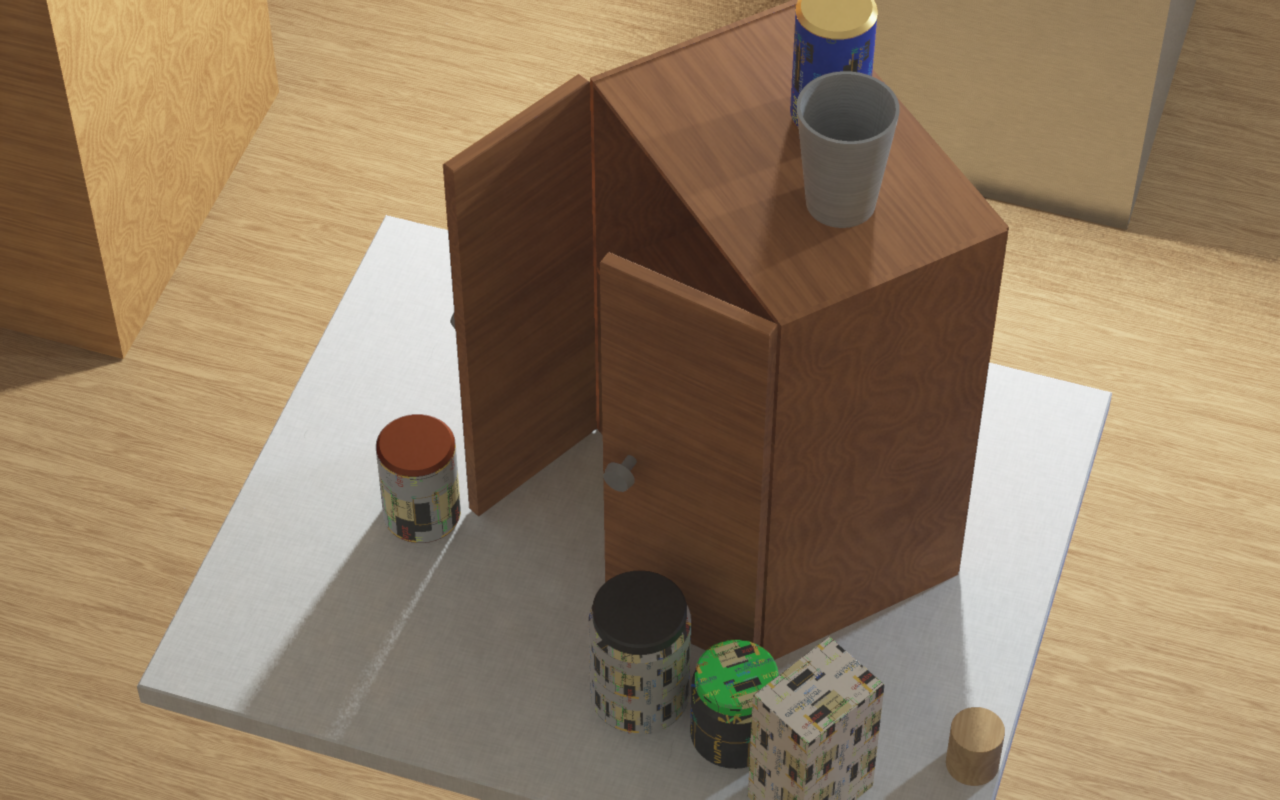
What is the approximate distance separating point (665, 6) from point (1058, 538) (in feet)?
5.212

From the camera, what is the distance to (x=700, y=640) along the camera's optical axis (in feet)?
8.607

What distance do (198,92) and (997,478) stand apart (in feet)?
4.557

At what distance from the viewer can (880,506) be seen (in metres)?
2.530

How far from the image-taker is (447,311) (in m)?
2.899

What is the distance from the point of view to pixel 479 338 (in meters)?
2.546

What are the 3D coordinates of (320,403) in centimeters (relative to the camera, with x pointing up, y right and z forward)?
(-0.3, -31.4, 282.2)

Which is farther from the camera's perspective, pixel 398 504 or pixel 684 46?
pixel 398 504

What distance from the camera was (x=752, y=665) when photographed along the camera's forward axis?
8.220ft

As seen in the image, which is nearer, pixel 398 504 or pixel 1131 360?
pixel 398 504

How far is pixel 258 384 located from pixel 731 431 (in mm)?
1400

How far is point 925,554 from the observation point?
2631 mm

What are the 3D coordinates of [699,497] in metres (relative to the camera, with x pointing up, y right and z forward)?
(-0.083, 0.051, 2.463)

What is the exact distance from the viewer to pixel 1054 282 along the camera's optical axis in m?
3.763

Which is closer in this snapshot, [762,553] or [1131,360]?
[762,553]

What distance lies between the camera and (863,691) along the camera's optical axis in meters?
2.412

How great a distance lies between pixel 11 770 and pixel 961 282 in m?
1.455
